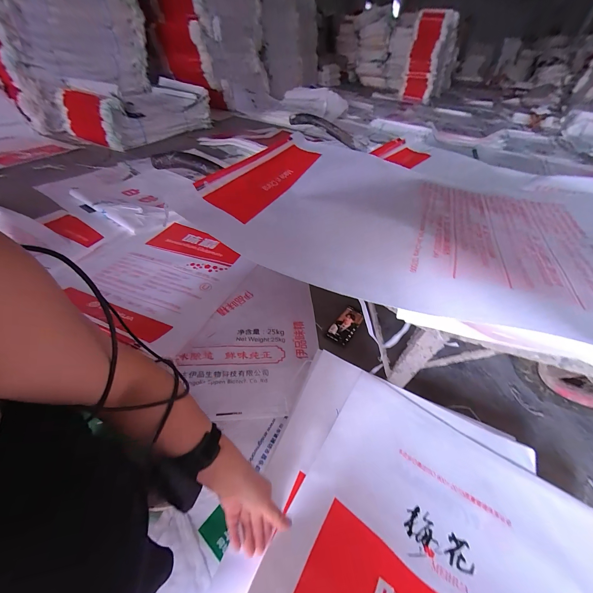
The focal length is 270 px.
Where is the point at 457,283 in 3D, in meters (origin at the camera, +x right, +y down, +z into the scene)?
(0.207, -0.017, 0.341)

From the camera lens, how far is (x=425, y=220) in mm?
451

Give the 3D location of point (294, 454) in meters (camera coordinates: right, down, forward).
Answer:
(-0.004, 0.341, 0.573)

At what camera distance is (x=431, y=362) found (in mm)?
564

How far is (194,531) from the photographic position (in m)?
0.509

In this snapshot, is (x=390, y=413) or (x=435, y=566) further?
(x=390, y=413)

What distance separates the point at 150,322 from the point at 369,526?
72.3 centimetres

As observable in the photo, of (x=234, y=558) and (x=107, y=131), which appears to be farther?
(x=107, y=131)

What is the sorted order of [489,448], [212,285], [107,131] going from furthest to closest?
[107,131] > [212,285] > [489,448]

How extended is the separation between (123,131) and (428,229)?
221.3 centimetres

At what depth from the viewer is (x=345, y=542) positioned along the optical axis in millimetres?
480

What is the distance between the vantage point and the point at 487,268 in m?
0.353

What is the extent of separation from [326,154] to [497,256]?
0.483 meters

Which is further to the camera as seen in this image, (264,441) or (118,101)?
(118,101)

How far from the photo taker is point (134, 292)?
863 mm

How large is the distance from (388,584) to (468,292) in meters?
0.508

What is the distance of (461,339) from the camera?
482mm

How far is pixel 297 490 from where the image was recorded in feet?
1.720

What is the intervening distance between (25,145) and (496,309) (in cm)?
289.0

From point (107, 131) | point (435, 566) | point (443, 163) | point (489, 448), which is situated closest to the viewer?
point (435, 566)

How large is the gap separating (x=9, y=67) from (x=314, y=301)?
2593mm

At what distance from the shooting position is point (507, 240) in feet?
1.414

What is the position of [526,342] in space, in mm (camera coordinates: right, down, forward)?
(291, 58, 335)
